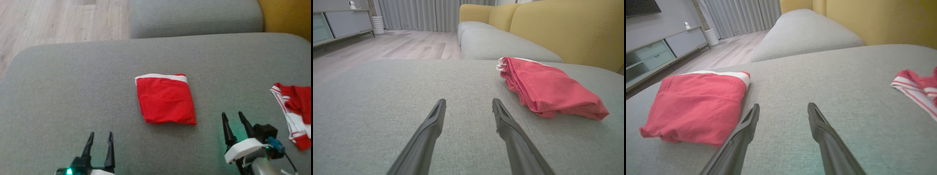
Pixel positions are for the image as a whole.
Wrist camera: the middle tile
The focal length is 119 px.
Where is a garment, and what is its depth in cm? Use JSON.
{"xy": [545, 87], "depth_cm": 18.8}
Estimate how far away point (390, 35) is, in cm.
249.3
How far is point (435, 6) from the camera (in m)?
3.01
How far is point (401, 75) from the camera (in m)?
0.29
